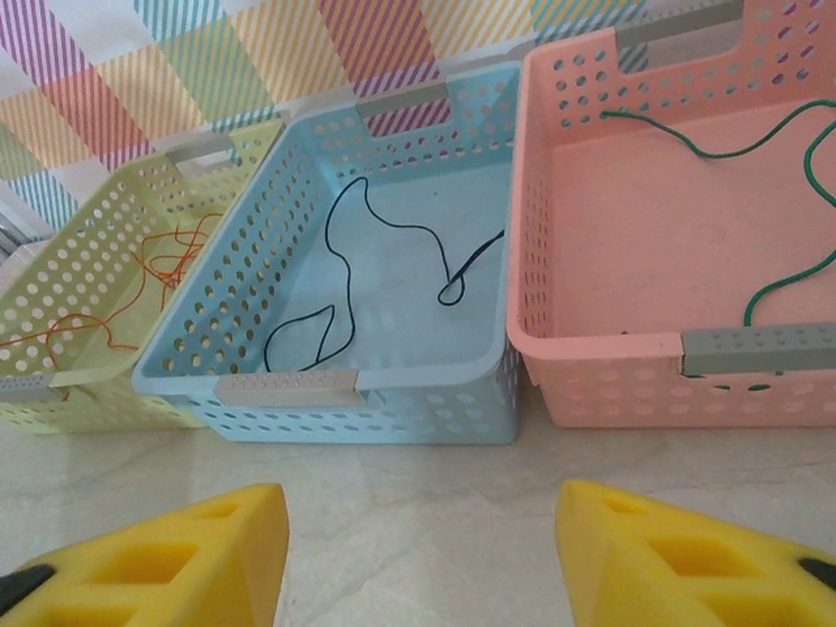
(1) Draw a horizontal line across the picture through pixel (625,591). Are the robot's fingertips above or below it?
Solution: Above.
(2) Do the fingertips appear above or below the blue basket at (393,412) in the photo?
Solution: Below.
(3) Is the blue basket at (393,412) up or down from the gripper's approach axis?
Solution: Down.
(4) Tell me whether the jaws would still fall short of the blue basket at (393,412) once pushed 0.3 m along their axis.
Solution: No.
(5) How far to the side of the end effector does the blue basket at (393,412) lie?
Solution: 0.011 m left.
